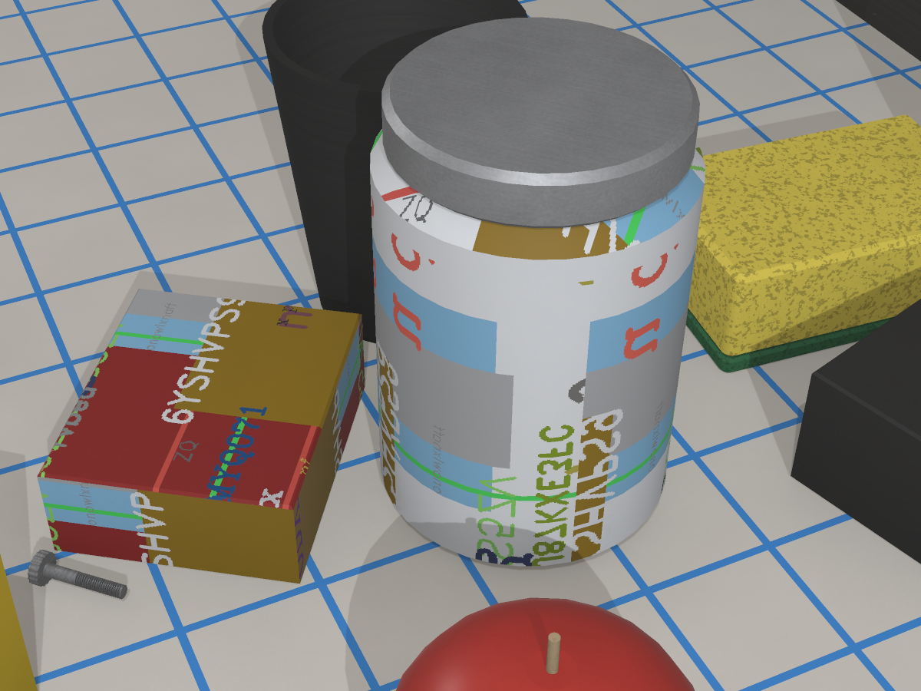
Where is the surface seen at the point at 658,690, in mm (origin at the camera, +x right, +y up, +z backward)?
(41, -71, -315)

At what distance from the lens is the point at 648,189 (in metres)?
0.350

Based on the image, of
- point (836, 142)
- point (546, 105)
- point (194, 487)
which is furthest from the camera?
point (836, 142)

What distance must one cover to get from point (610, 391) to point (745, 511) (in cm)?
8.3

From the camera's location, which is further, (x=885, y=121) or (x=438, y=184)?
(x=885, y=121)

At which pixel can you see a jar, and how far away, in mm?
[532,283], 353 mm

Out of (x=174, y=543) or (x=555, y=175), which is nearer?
(x=555, y=175)

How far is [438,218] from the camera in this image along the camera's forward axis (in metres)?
0.356

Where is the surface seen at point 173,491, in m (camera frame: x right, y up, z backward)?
(-0.076, -0.039, -0.403)

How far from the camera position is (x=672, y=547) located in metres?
0.429

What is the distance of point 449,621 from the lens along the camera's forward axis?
40.8 cm

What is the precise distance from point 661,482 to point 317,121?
0.467ft

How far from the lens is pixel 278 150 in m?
0.584

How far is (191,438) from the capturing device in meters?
0.418

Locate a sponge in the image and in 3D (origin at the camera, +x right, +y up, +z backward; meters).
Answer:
[807,242], at (0.108, 0.032, -0.476)

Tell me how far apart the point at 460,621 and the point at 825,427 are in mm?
144

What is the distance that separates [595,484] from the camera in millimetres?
400

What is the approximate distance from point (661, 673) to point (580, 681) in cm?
2.0

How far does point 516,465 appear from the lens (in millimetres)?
391
